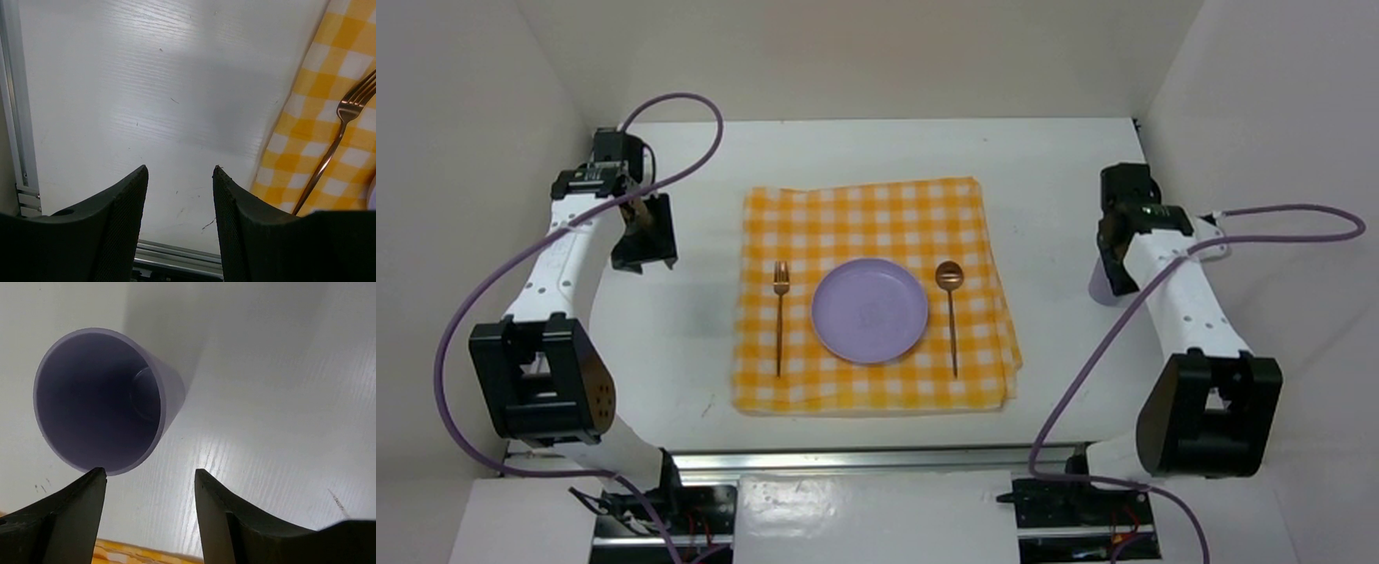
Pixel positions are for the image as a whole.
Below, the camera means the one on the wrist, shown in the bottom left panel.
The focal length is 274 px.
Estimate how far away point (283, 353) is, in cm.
24.3
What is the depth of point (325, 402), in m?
0.242
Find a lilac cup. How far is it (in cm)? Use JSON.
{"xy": [101, 401], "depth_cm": 23.9}
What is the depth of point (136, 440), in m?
0.232
